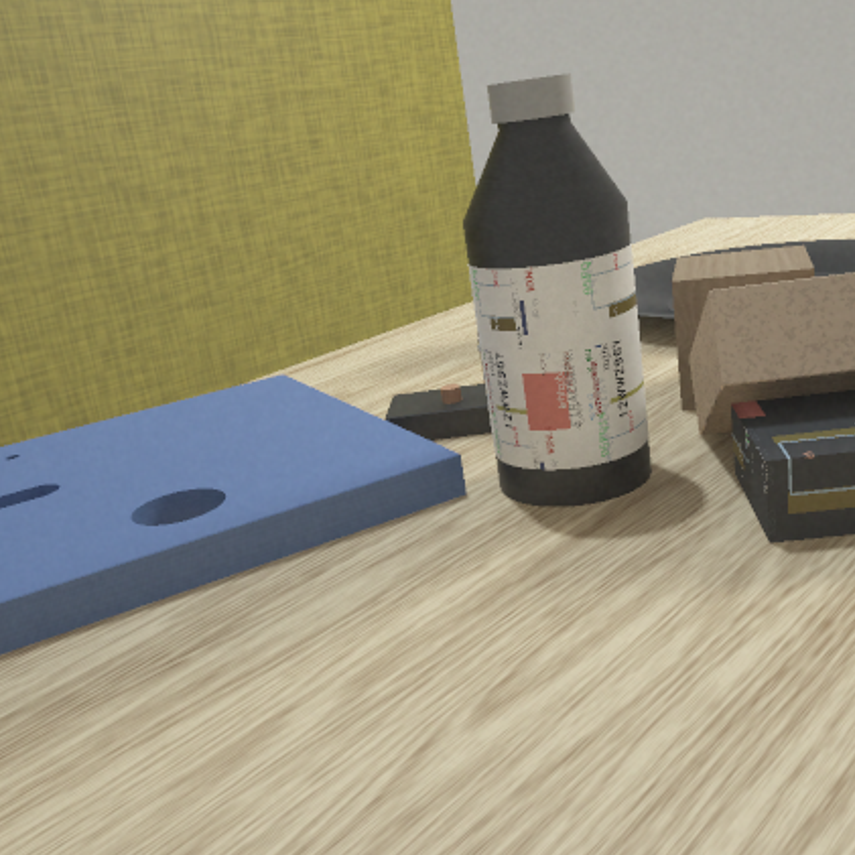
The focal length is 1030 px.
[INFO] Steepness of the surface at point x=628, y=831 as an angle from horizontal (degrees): 0 degrees
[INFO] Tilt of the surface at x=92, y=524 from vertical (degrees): 90 degrees
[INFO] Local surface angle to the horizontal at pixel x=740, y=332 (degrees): 60 degrees
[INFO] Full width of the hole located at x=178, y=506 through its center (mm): 35 millimetres
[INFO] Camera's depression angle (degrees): 17 degrees
